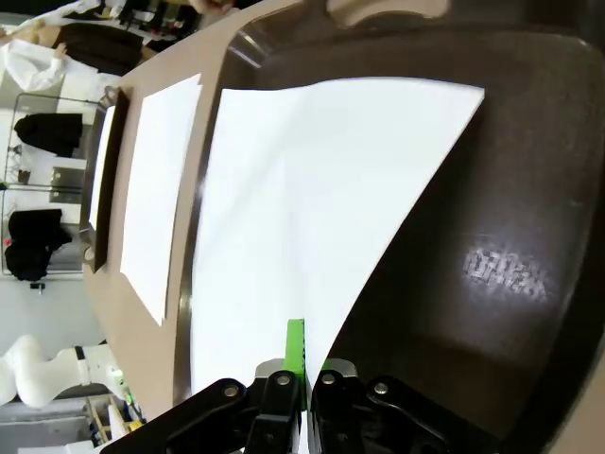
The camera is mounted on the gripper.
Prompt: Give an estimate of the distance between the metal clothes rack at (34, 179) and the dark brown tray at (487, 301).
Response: ~4544 millimeters

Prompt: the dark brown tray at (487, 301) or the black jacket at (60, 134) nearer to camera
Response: the dark brown tray

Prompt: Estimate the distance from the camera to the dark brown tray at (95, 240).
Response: ~733 millimeters

